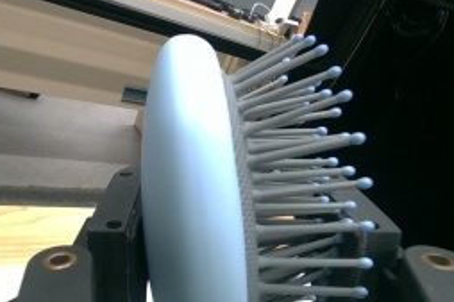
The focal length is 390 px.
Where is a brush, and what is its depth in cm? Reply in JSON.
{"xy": [247, 222], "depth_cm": 7.2}
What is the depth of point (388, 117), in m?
1.339
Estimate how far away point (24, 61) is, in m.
1.214
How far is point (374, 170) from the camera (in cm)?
136.5
